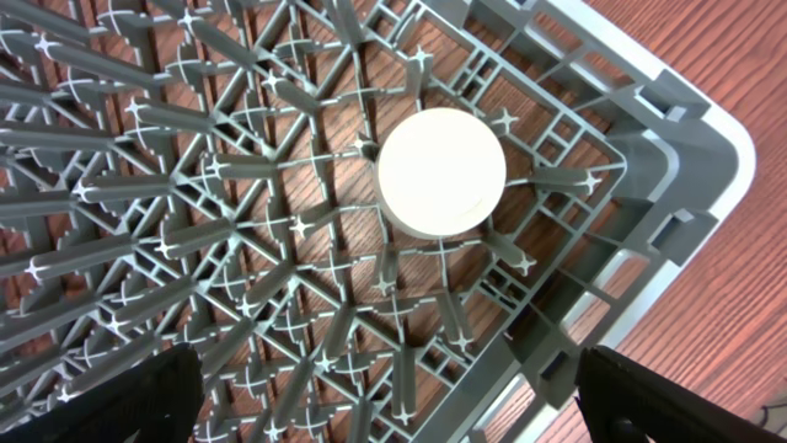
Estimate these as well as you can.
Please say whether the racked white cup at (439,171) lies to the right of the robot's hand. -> Yep.
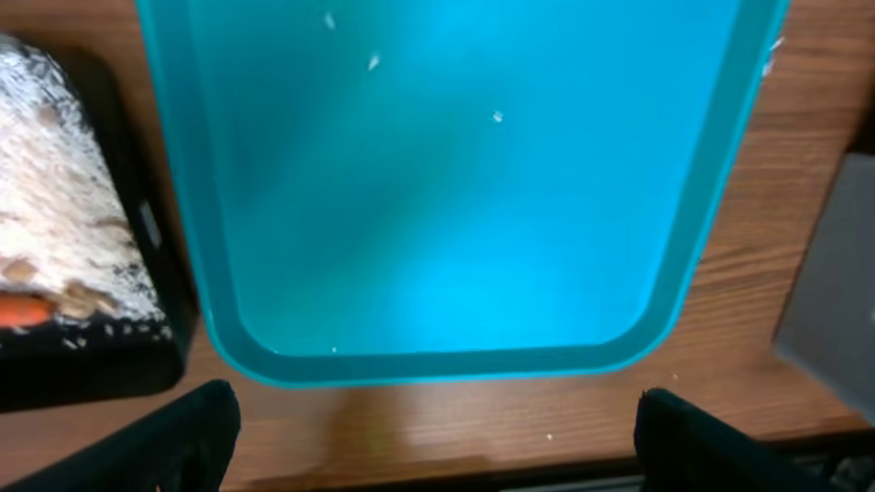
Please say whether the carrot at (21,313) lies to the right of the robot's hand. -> Nope.
